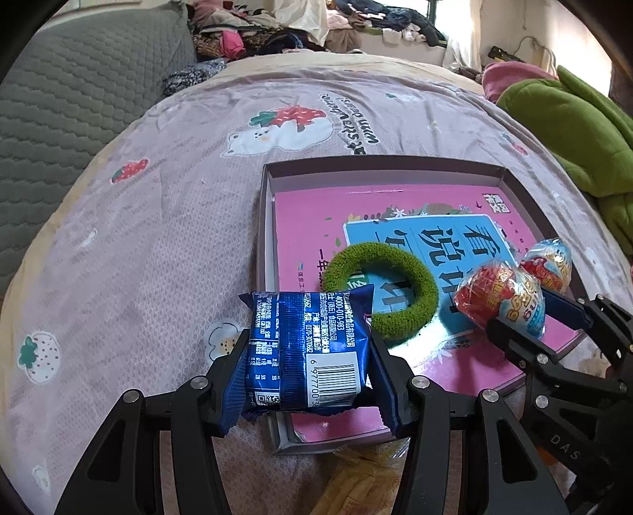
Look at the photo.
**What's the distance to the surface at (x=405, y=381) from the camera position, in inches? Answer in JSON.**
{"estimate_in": 3.1}

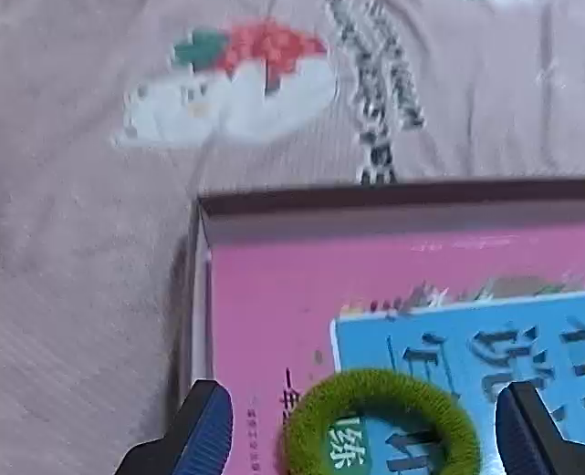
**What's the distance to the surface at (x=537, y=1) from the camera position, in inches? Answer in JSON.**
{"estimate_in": 19.7}

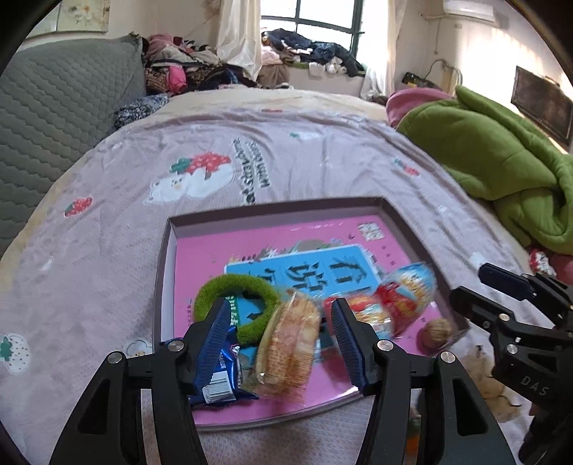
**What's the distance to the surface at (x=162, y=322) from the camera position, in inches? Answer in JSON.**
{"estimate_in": 6.7}

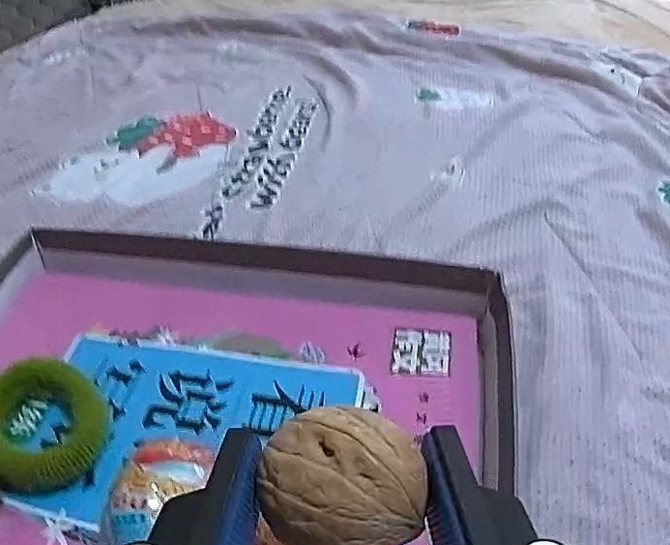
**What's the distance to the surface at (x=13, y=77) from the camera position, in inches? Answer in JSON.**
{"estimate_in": 25.9}

